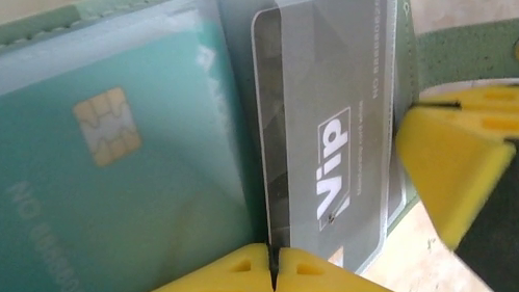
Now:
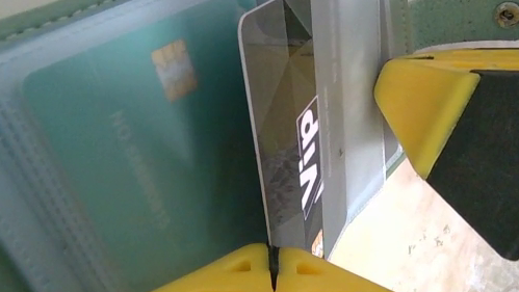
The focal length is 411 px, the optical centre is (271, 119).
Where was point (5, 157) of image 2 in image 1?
out of view
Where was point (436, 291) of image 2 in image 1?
[461, 285]
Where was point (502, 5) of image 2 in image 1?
moved
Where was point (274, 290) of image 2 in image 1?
on the gripper
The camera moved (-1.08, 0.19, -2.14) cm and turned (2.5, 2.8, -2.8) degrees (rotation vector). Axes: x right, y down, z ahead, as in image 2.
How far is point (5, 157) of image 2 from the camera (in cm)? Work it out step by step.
Same point in image 1: out of view, so can't triangulate
Depth ≈ 6.1 cm
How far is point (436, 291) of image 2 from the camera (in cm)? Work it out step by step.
Same point in image 1: (461, 285)
Lens distortion: small
Without the rotation = (461, 285) rotated by (-2.5, -2.8, 2.8) degrees = (432, 311)
Shift in y = 311 − 291 = 20 px
Pixels from centre = 311 − 119 = 192 px
Depth = (focal length × move down − pixels from centre × move ahead) ÷ shift = (411 × 0.19 − 192 × (-2.14)) ÷ 20 = (78.09 − (-410.88)) ÷ 20 = 488.97 ÷ 20 = 24.4 cm
